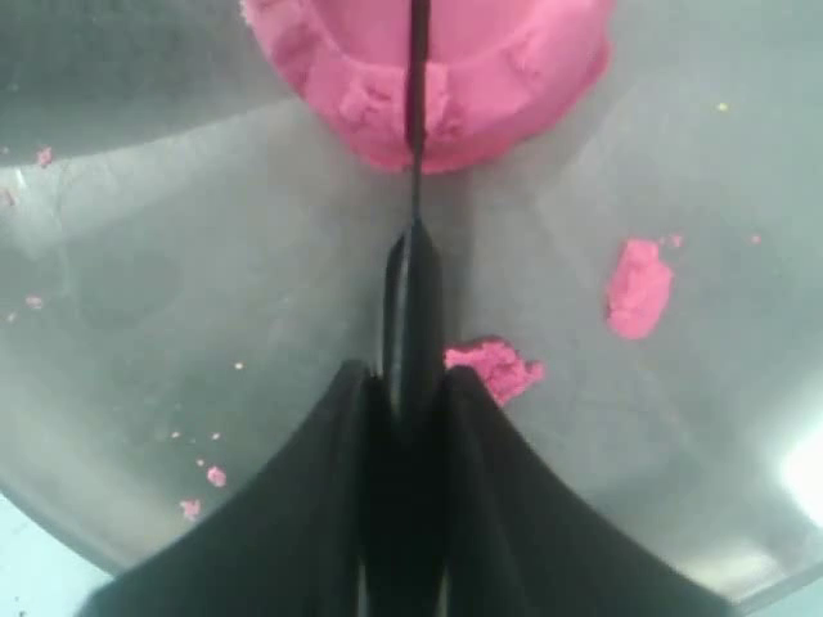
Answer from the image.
How long is the pink dough at (x=641, y=279) in actual size? No need to be exact. Don't use digits.
two centimetres

